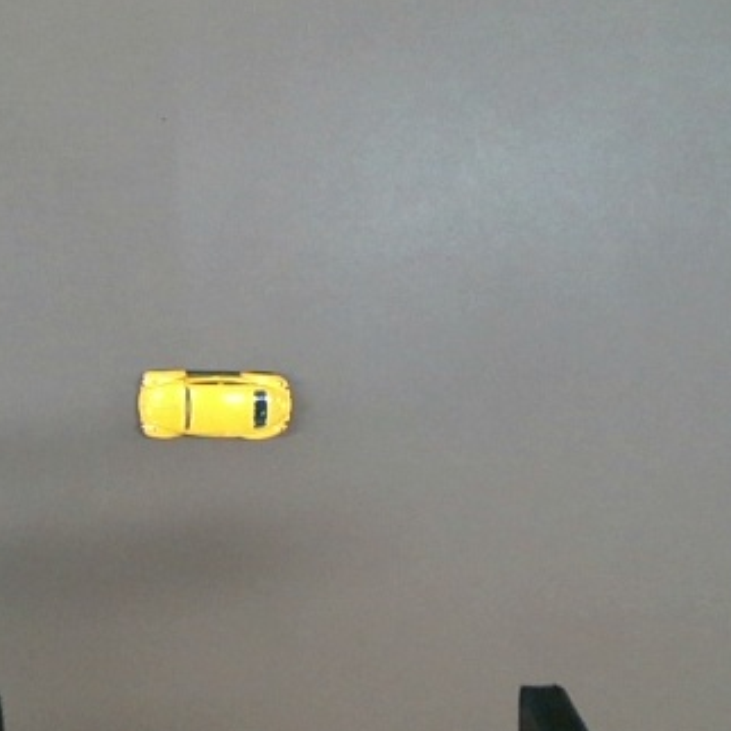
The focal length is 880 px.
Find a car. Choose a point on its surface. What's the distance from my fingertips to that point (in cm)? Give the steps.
Where the fingertips would meet: at (264, 702), depth ≈ 16.4 cm
Car: at (216, 408), depth ≈ 59.0 cm
Ahead = object depth - fingertip depth = 59.0 - 16.4 = 42.6 cm
Right of the fingertips ≈ -6.1 cm
Down from the fingertips ≈ -4.3 cm
Total distance = sqrt(ahead^2 + right^2 + down^2) = sqrt(42.6^2 + (-6.1)^2 + (-4.3)^2) = 43.2 cm
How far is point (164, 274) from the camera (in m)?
0.62
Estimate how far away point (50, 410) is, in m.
0.64
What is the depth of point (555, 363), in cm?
62.4
